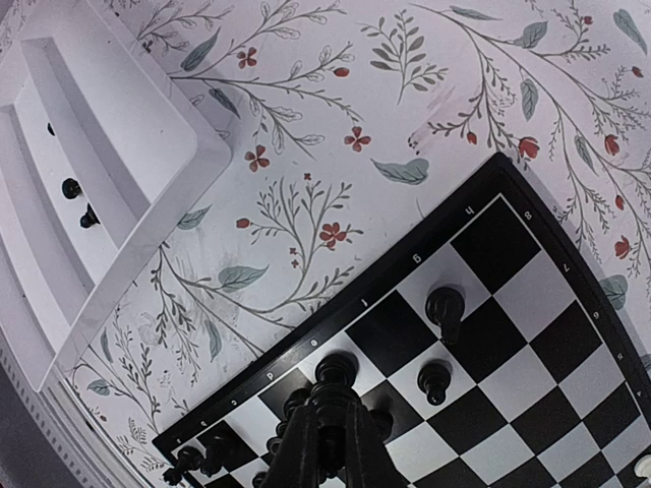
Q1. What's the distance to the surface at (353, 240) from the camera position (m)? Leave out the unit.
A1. 0.173

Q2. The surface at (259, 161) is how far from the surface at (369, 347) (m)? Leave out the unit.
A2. 0.111

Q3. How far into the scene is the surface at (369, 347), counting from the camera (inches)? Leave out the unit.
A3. 6.2

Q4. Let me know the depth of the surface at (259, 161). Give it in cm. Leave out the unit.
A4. 18.1

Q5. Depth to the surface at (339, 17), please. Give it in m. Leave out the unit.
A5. 0.166

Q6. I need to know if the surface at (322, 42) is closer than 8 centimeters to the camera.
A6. No

